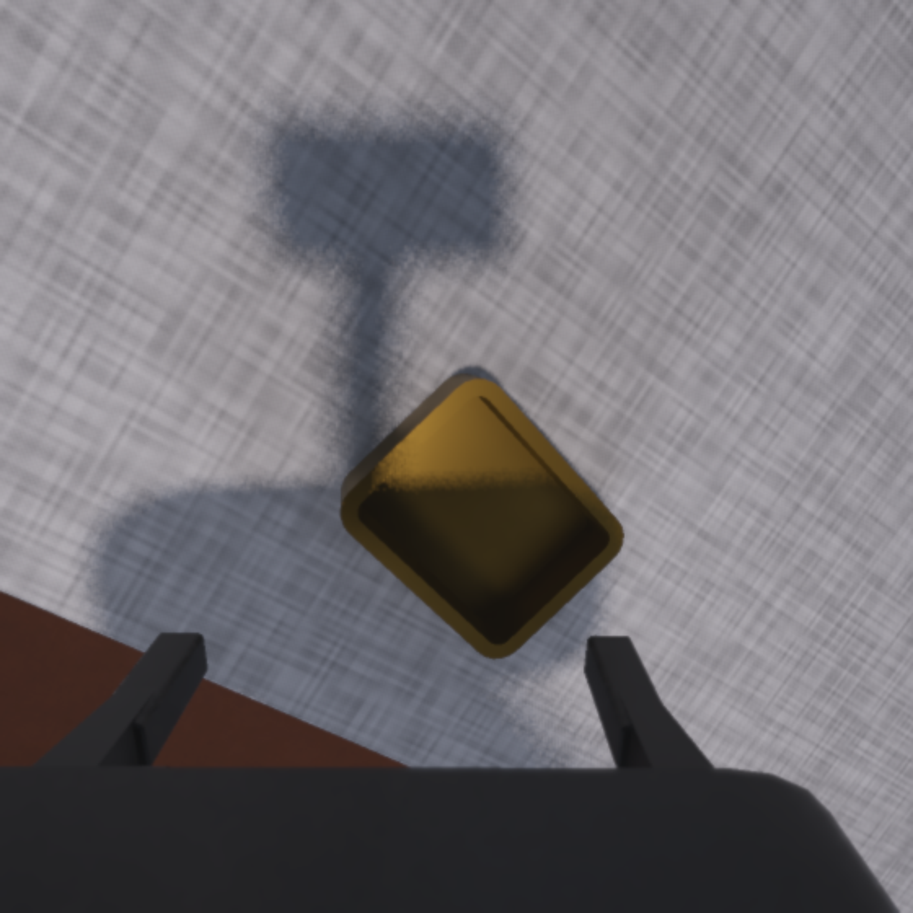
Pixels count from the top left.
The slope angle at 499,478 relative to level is 0 deg.
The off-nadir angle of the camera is 16 deg.
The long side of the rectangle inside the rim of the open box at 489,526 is 6cm.
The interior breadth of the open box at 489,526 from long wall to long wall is 5cm.
